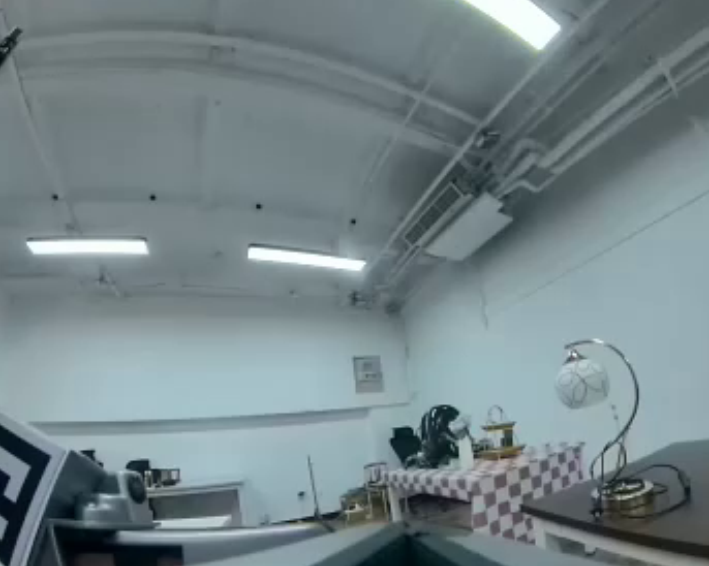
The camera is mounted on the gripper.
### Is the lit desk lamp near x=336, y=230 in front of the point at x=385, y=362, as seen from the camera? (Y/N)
I don't see any lit desk lamp in this image.

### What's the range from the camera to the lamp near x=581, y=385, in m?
~0.54 m

